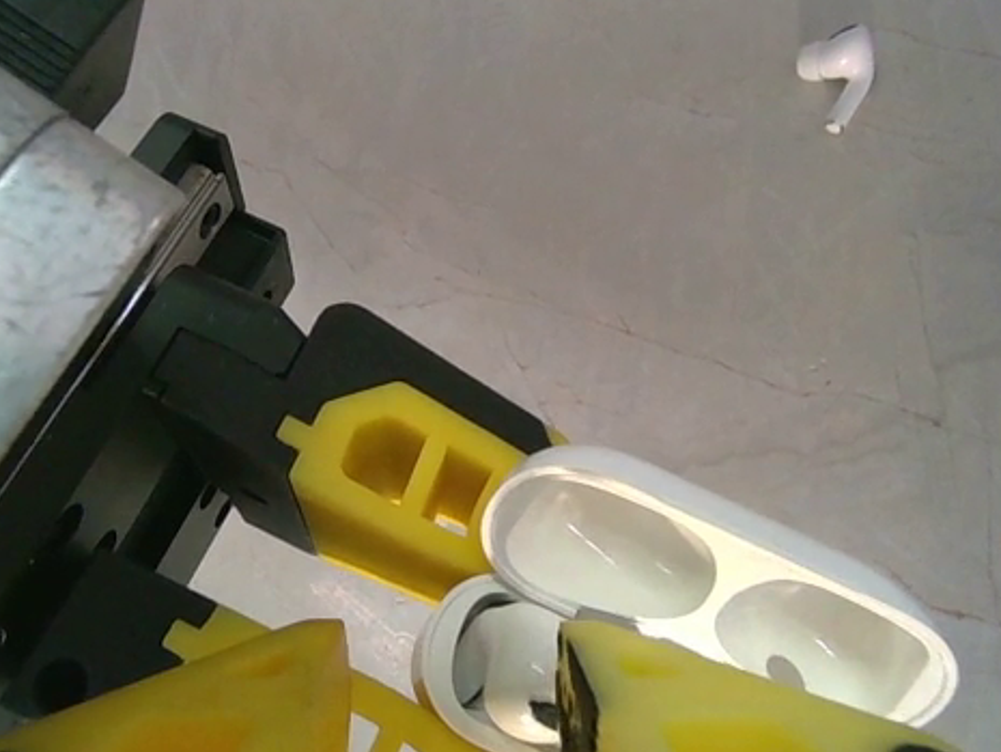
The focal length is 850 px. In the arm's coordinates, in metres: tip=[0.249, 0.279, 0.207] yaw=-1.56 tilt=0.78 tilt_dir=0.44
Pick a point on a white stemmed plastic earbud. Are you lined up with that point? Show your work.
White stemmed plastic earbud: at (842, 57)
Spot straight below the gripper: (499, 649)
Offset right in the picture ≈ 0.063 m
Offset up in the picture ≈ 0.162 m
Picture right, in the arm's axes = (cos(yaw), sin(yaw)) = (cos(-1.56), sin(-1.56)) = (0.011, -1.000)
Picture up, in the arm's axes = (-sin(yaw), cos(yaw)) = (1.000, 0.011)
Move = offset right × picture right + offset up × picture up = 0.063 × (0.011, -1.000) + 0.162 × (1.000, 0.011) = (0.163, -0.061) m
Target = tip + move = (0.249, 0.279) + (0.163, -0.061) = (0.412, 0.218) m
Length of the move = √(0.163² + (-0.061)²) = 0.174 m
Lined up (within 0.02 m)? 0.174 ≥ 0.02, so no
